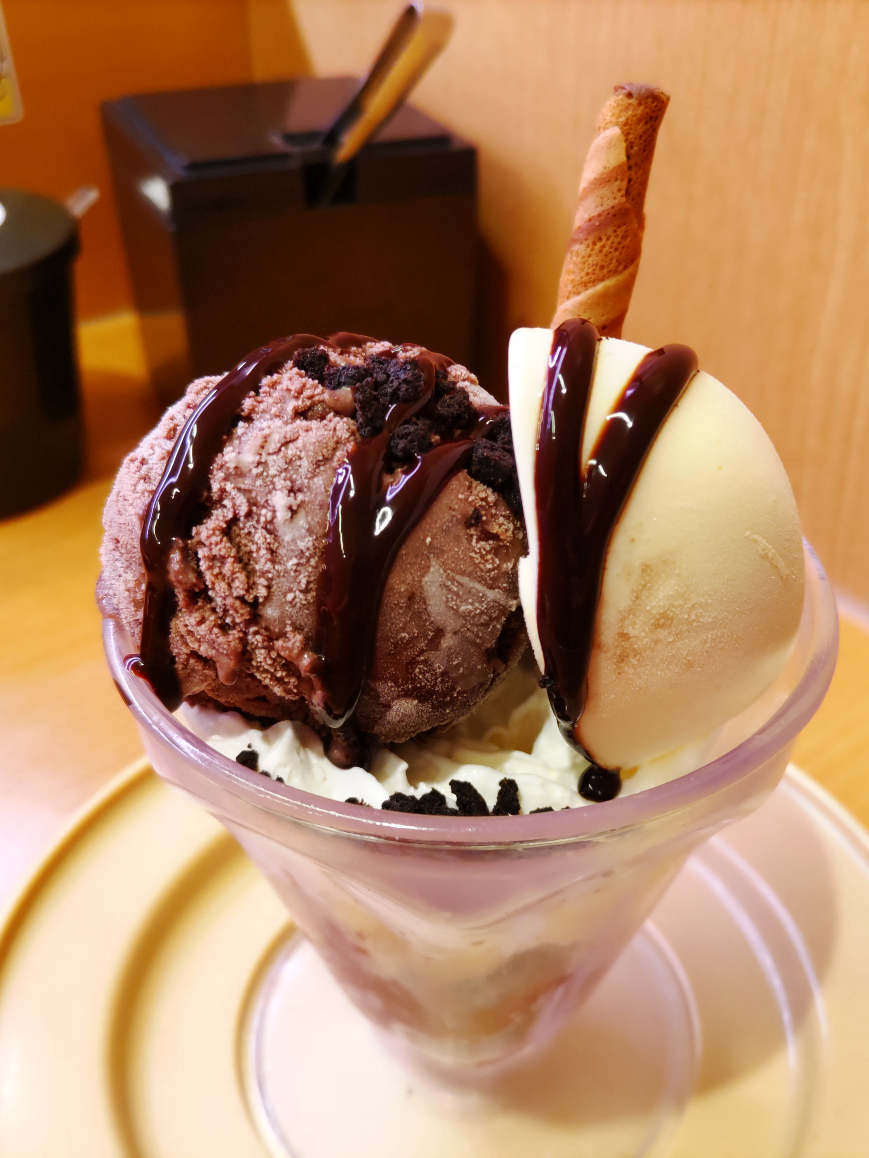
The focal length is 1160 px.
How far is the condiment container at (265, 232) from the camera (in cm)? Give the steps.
Opposite edges: (123, 241), (477, 241)
Physical span ~ 10.7 cm
Span in pixels = 477 - 123 = 354 px
Distance from the camera = focal length * physical span / span in pixels = 1160 * 10.7 / 354 = 35.1 cm
